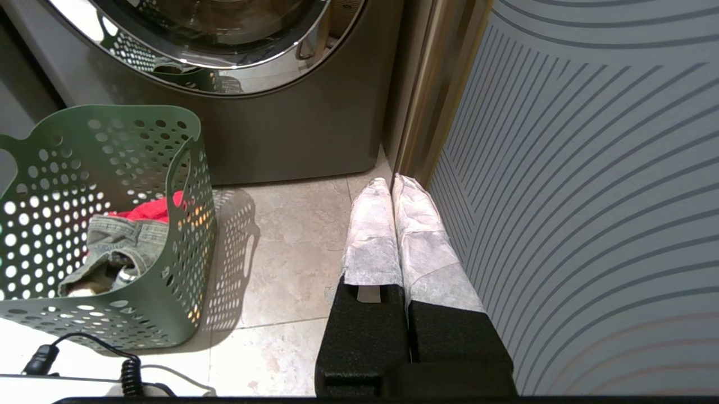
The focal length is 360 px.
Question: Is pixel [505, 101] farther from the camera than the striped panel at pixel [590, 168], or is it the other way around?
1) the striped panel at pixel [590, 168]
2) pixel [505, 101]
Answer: 2

